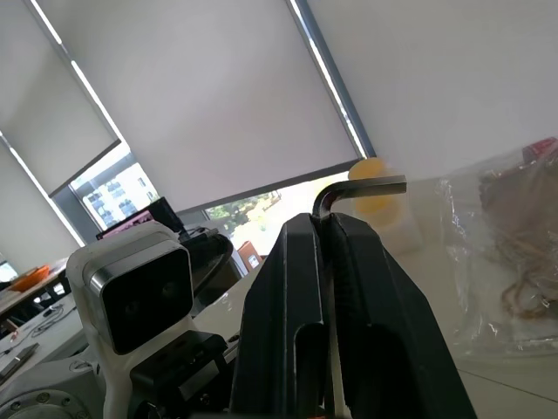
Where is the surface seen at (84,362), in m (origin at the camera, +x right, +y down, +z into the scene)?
(-0.106, 0.085, 0.190)

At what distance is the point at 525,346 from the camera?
26.6 cm

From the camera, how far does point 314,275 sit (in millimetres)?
68

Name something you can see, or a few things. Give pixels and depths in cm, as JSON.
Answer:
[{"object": "dark grey loose hex key", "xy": [359, 187], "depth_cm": 10.1}]

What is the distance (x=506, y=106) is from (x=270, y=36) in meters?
0.576

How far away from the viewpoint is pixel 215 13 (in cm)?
95.5

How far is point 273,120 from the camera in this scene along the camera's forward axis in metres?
1.030

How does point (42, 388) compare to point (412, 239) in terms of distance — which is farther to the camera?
point (412, 239)

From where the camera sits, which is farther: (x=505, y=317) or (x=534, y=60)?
(x=534, y=60)

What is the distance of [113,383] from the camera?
0.504ft

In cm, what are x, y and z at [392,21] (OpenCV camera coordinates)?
(24.3, -38.7, 70.5)

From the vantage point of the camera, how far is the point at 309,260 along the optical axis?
7.3cm

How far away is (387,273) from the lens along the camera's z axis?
0.069m

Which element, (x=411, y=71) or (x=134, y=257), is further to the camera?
(x=411, y=71)

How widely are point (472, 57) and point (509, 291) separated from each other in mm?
520

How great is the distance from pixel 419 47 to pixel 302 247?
0.762 metres

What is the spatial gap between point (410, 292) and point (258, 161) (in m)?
1.104

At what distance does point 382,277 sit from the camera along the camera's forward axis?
0.222 ft
